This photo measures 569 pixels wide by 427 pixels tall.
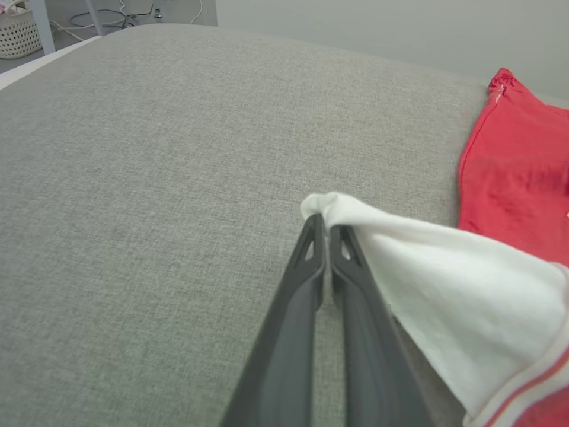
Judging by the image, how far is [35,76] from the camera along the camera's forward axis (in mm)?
282

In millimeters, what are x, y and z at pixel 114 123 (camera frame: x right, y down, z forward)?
(-125, -67, 221)

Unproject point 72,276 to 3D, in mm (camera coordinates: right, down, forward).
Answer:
(-103, 31, 150)

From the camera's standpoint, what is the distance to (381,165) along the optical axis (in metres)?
0.20

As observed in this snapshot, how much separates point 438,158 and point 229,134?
159 millimetres

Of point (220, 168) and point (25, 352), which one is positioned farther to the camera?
point (220, 168)

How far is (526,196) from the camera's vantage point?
0.602ft

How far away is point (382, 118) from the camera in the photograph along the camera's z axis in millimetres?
238

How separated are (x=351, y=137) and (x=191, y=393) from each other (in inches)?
7.37

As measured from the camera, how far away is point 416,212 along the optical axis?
0.18 metres

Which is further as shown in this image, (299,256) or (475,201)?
(475,201)

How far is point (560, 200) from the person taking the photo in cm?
18.5

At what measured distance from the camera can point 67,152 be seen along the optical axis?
0.658 ft

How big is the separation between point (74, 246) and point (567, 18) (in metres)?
0.77

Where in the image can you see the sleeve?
(457,285)

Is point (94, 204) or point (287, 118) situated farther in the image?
point (287, 118)

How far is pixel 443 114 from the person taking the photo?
0.25m

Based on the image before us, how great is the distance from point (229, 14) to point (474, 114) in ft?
1.83
